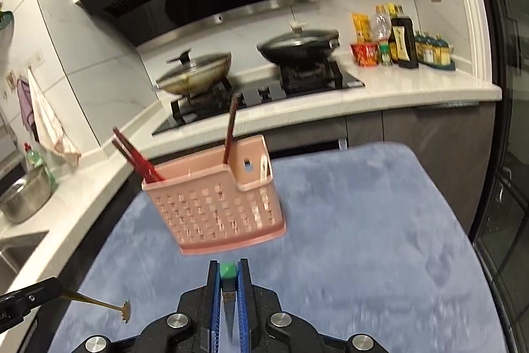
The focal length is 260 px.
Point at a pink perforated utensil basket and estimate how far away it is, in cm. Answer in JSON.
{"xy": [212, 205], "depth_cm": 37.8}
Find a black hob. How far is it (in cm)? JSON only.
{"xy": [325, 76], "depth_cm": 82.7}
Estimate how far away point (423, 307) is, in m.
0.23
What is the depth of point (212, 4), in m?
0.89
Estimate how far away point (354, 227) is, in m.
0.37
